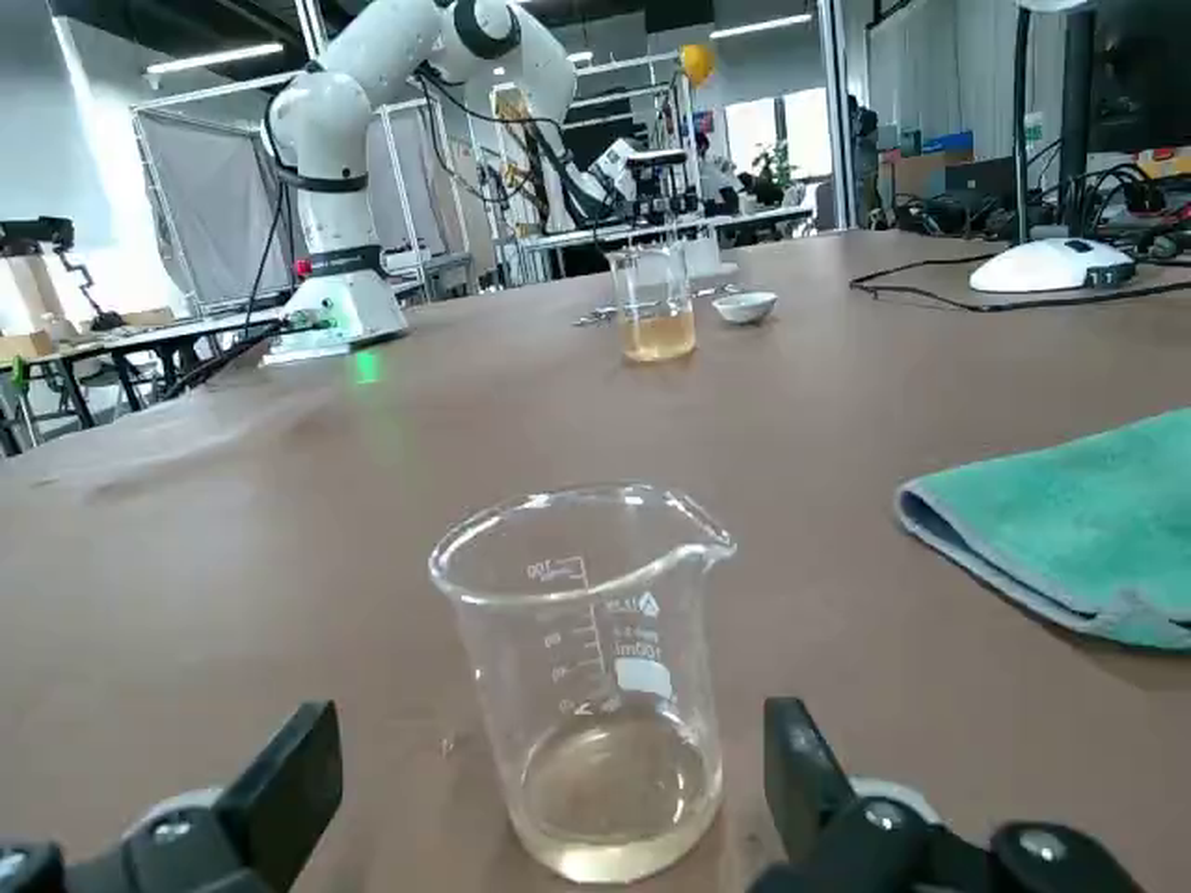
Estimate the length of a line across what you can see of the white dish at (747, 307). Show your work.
Actual size ≈ 6.0 cm
Edge pixels: (715, 307), (773, 307)
Apparent size = 773 - 715 = 58 px
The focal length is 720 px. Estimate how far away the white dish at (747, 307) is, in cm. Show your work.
Distance from the camera = focal length × actual size / apparent size = 720 × 6.0 / 58 = 74.5 cm
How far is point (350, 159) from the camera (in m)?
1.07
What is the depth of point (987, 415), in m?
0.39
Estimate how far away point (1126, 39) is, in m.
1.18
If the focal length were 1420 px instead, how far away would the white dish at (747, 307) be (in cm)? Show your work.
Distance from the camera = focal length × actual size / apparent size = 1420 × 6.0 / 58 = 146.9 cm
